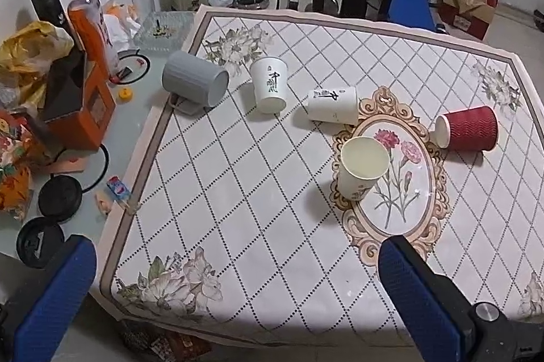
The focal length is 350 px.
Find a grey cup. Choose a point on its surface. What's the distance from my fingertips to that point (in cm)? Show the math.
Where the fingertips would meet: at (234, 227), depth ≈ 13.1 cm
Grey cup: at (192, 78), depth ≈ 61.4 cm
Forward = object depth - fingertip depth = 61.4 - 13.1 = 48.3 cm
Right of the fingertips ≈ -7.5 cm
Down from the fingertips ≈ -14.0 cm
Total distance = √(forward² + right² + down²) = √(48.3² + (-7.5)² + (-14.0)²) = 50.8 cm
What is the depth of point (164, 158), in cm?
60.0
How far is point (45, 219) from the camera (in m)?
0.518
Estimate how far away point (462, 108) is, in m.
0.633
